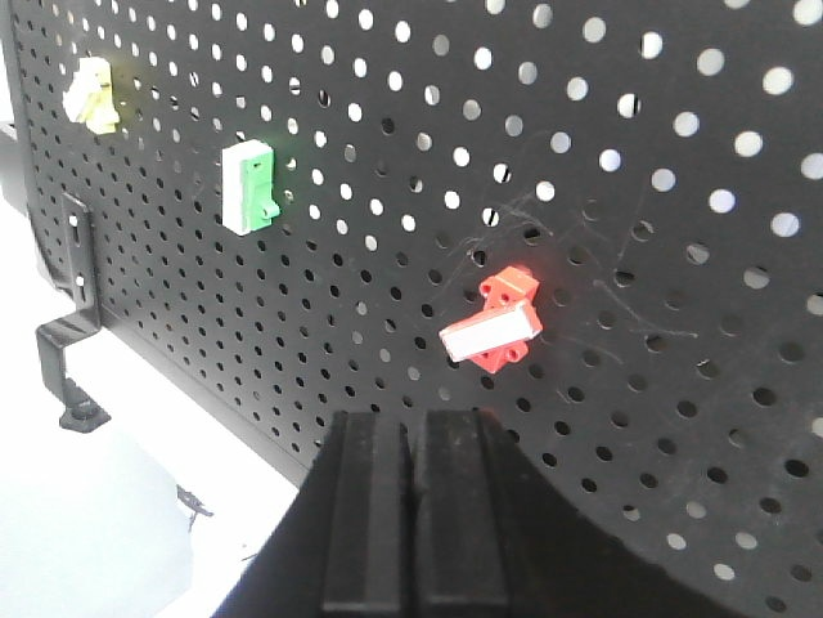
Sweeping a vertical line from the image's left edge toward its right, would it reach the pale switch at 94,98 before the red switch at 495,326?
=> yes
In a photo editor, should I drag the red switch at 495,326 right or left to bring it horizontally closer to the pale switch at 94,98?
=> left
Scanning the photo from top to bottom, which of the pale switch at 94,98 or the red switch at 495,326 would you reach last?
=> the red switch
